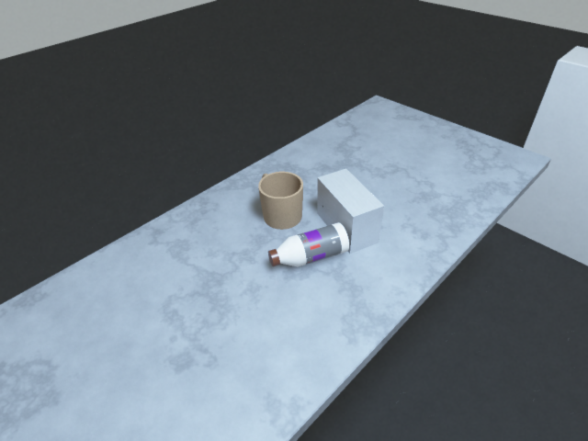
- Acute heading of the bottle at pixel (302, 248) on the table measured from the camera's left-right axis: 21 degrees
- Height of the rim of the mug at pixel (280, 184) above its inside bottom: 7.9 centimetres
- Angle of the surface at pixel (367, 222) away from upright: 0 degrees
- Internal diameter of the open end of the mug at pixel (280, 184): 8.0 centimetres
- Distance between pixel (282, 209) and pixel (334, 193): 10.6 centimetres
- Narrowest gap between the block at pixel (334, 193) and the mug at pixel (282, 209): 2.9 centimetres
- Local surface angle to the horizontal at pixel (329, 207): 90 degrees
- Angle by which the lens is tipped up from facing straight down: 48 degrees
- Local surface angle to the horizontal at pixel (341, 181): 0 degrees
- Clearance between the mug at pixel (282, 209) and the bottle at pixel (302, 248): 6.0 centimetres
